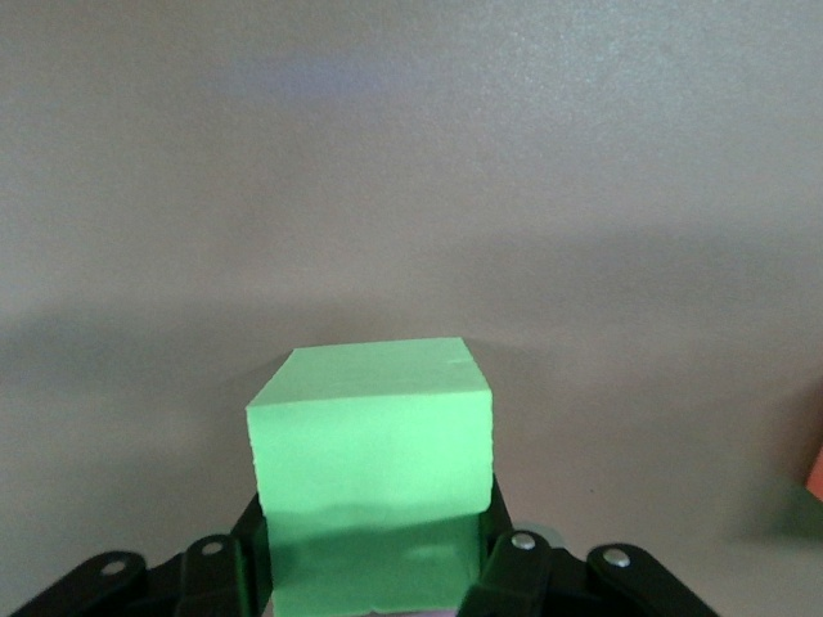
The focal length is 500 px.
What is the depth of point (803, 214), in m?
0.18
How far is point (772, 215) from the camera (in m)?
0.18
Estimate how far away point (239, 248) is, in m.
0.17
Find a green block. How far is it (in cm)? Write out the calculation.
Pixel: (369, 433)
Opposite edges: (259, 485), (491, 470)
Apparent size = √((491 − 259)² + (485 − 470)²) = 232 px
Physical size ≈ 5.7 cm
Distance = focal length × physical size ÷ apparent size = 500 × 5.7 ÷ 232 = 12.3 cm
